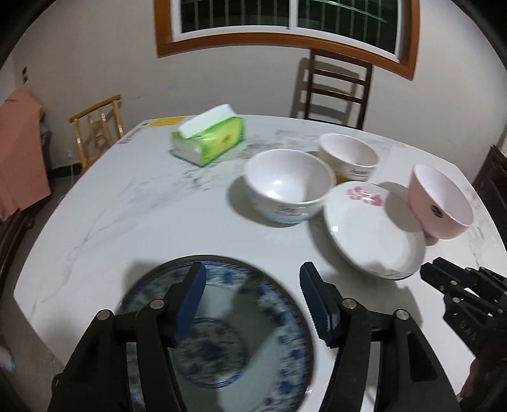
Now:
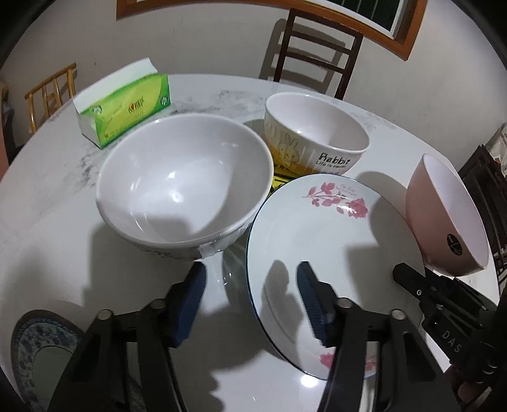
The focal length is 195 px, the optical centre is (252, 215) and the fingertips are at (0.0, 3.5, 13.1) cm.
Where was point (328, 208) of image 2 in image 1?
[359, 200]
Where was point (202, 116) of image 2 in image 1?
[291, 152]
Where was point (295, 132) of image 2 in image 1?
[338, 158]
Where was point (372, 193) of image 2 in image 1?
[385, 191]
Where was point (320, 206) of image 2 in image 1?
[354, 199]
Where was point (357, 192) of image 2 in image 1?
[375, 191]
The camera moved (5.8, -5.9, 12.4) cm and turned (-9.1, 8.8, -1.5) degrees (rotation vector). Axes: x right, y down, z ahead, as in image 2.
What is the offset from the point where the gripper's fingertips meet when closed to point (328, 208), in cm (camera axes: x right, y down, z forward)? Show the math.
Same point in image 1: (359, 200)
Lens distortion: too large to triangulate
Depth by eye: about 17.4 cm
Right of the camera: about 7.1 cm
Down from the camera: about -0.6 cm
From the fingertips = (right, down, depth) - fingertips = (7.1, -0.6, 17.4) - (0.0, 3.5, 13.1) = (7.1, -4.1, 4.3) cm
If I closed now, would that point be between the fingertips? no
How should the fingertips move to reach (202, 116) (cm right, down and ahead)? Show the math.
Same point in image 1: (291, 152)
Lens distortion: too large to triangulate
Depth by eye: about 13.9 cm
Right of the camera: about -4.0 cm
Down from the camera: about -7.9 cm
From the fingertips = (right, down, depth) - fingertips = (-4.0, -7.9, 13.9) - (0.0, 3.5, 13.1) = (-4.0, -11.4, 0.8) cm
If I closed now, would that point be between the fingertips? no
